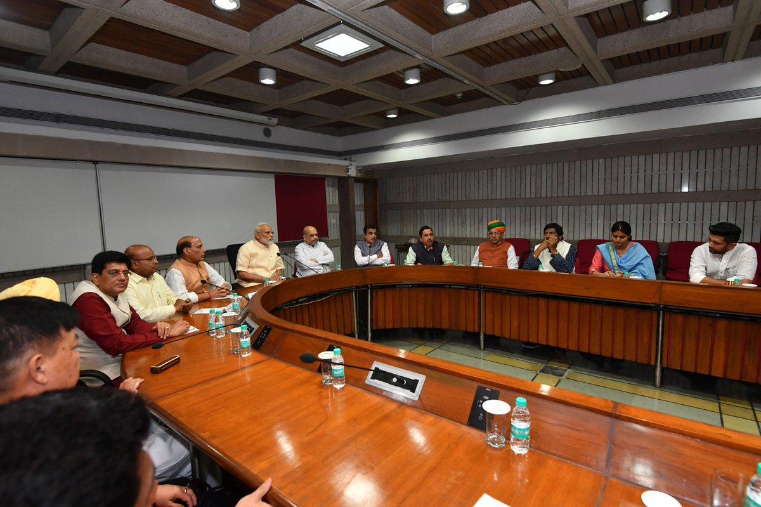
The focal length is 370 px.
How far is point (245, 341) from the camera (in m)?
2.182
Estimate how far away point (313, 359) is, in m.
1.778
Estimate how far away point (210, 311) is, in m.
3.373
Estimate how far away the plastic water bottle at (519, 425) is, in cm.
123.0
